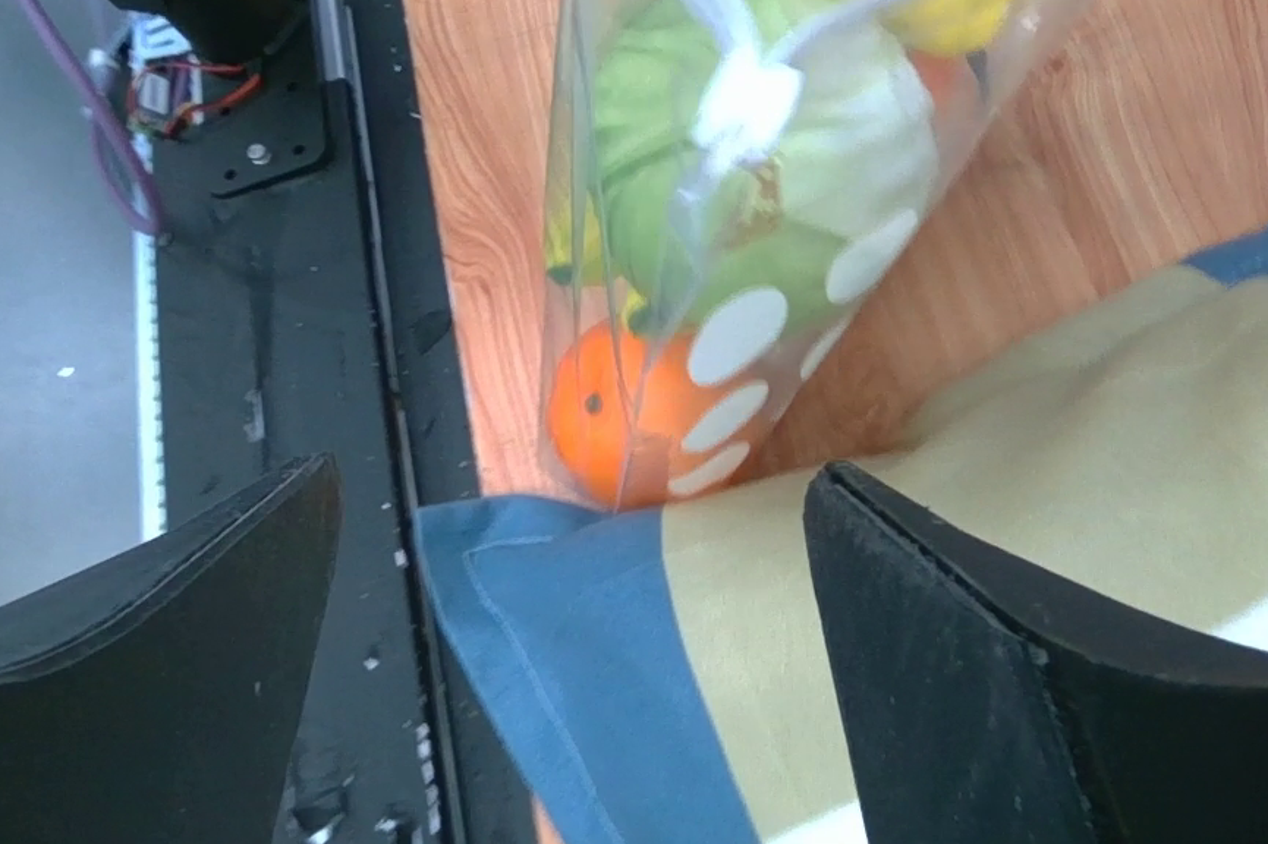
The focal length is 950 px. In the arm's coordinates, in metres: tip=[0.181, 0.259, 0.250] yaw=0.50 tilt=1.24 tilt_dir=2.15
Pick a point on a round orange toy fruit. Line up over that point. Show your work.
Round orange toy fruit: at (661, 457)
Spot straight below the gripper: (679, 590)
Error right in the picture ≈ -0.005 m
Error up in the picture ≈ 0.043 m
Picture right, in the arm's axes = (cos(yaw), sin(yaw)) = (cos(0.50), sin(0.50)) = (0.878, 0.479)
Picture up, in the arm's axes = (-sin(yaw), cos(yaw)) = (-0.479, 0.878)
Move = error right · picture right + error up · picture up = -0.005 · (0.878, 0.479) + 0.043 · (-0.479, 0.878) = (-0.025, 0.035) m
Target = tip + move = (0.181, 0.259) + (-0.025, 0.035) = (0.156, 0.294) m
Distance to move = √((-0.025)² + 0.035²) = 0.043 m
Lined up already (within 0.02 m)? 0.043 ≥ 0.02, so no
